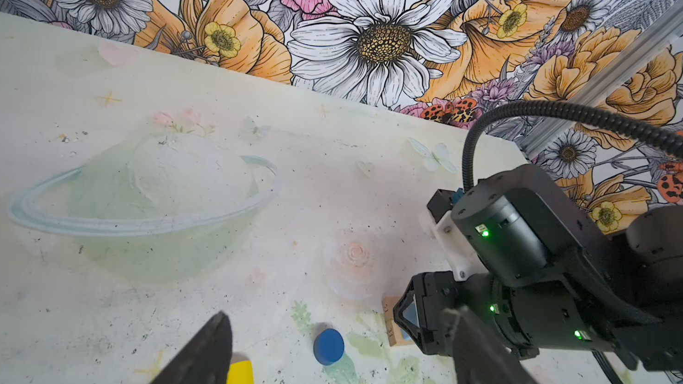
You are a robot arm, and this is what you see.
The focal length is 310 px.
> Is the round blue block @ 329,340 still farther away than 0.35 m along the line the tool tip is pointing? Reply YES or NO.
NO
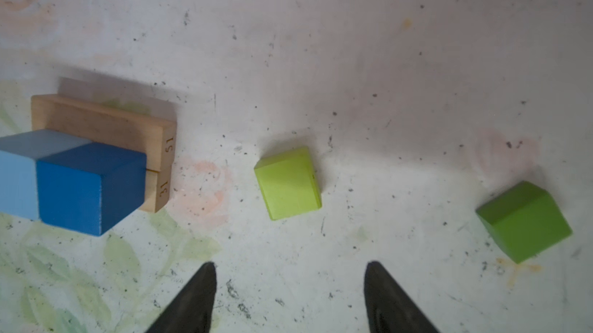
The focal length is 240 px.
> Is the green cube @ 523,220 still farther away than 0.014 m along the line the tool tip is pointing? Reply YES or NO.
YES
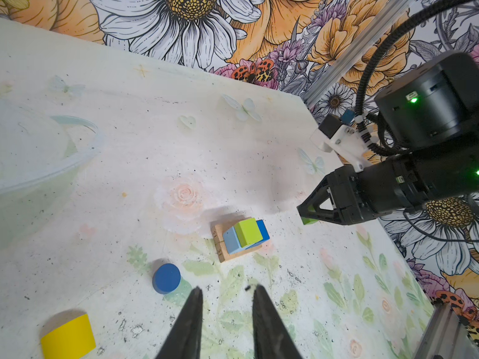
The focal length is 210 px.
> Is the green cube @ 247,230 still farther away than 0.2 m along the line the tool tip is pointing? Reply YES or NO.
NO
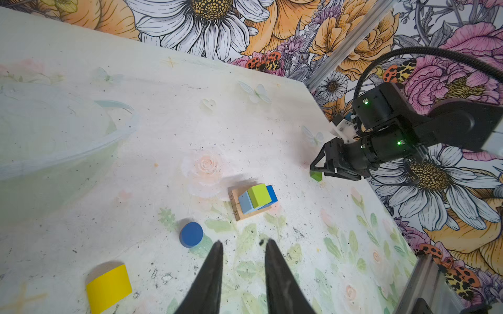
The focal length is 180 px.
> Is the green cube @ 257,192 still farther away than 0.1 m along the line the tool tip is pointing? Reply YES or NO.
YES
